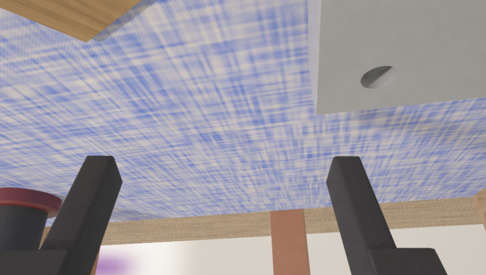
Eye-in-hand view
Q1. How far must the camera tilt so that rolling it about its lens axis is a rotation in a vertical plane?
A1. 28°

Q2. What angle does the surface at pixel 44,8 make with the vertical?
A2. 76°

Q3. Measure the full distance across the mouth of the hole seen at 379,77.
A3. 2 cm

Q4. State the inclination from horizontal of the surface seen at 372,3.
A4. 0°

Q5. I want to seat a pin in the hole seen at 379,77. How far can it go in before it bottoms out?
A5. 1 cm

